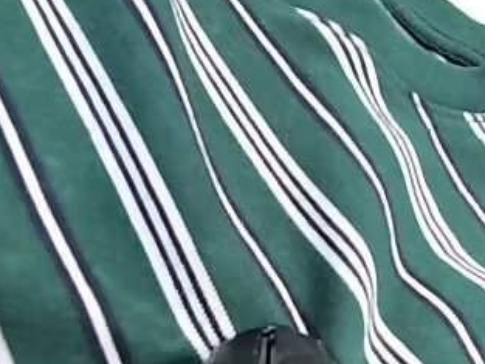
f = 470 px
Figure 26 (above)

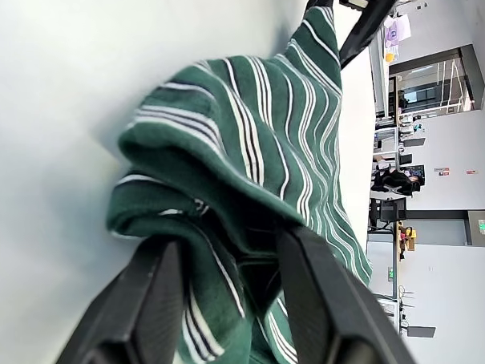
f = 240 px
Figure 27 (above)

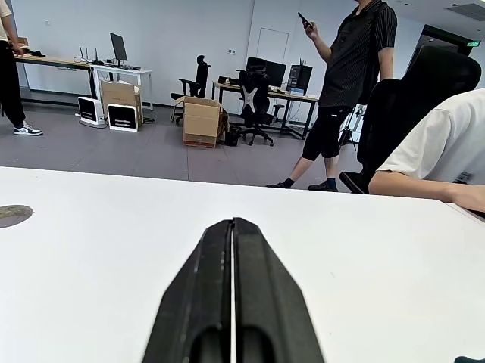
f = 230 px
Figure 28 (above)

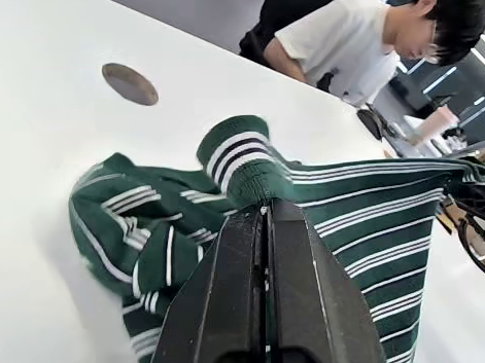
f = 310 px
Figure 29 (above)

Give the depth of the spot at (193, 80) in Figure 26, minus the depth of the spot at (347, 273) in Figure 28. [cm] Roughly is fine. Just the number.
-14
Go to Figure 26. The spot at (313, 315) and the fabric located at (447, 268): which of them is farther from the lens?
fabric located at (447, 268)
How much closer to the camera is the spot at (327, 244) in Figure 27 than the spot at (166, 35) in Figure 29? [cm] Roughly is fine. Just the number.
37
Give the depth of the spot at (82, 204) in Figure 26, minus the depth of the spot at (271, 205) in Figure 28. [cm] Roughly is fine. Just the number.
-28
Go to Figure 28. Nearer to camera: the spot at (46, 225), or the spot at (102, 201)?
spot at (46, 225)
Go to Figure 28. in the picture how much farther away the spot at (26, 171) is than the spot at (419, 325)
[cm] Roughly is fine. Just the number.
13
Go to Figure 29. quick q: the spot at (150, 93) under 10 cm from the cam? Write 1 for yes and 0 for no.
0
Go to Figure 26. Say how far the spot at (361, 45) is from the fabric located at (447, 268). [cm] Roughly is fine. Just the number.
8
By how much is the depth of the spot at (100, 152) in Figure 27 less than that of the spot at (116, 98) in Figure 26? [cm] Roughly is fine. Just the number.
3
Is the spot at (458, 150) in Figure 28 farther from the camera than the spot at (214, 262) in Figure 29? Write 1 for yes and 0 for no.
1
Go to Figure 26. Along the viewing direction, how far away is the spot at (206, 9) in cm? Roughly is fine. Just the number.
15
